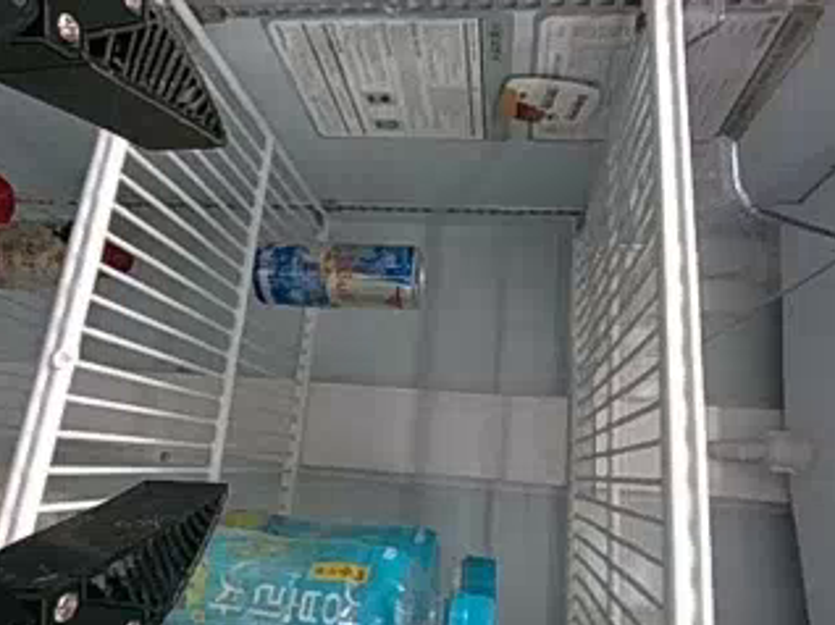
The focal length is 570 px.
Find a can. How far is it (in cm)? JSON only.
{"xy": [334, 277], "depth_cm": 44.4}
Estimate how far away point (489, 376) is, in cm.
59.5
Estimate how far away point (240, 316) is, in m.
0.433
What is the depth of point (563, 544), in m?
0.539
